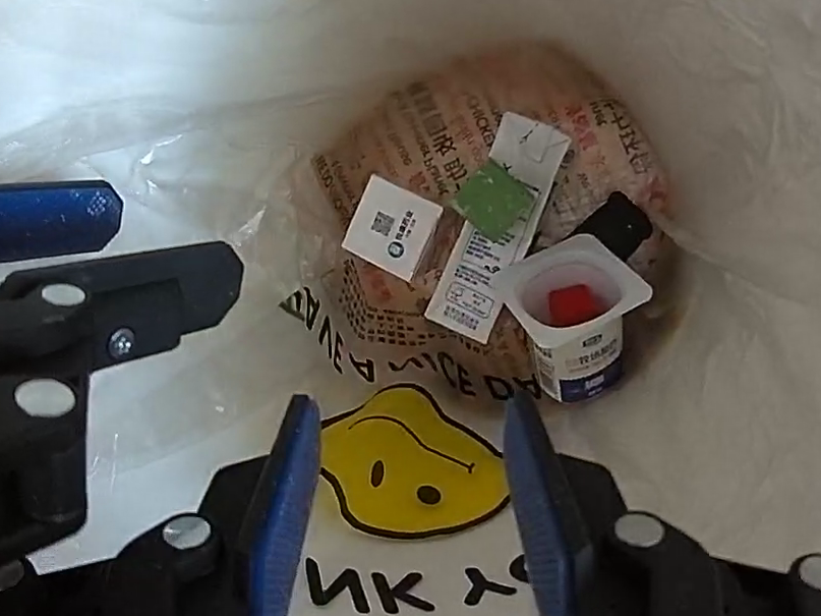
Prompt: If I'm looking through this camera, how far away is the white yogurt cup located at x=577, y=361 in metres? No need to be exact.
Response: approximately 0.29 m

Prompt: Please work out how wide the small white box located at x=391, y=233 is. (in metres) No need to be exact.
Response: approximately 0.04 m

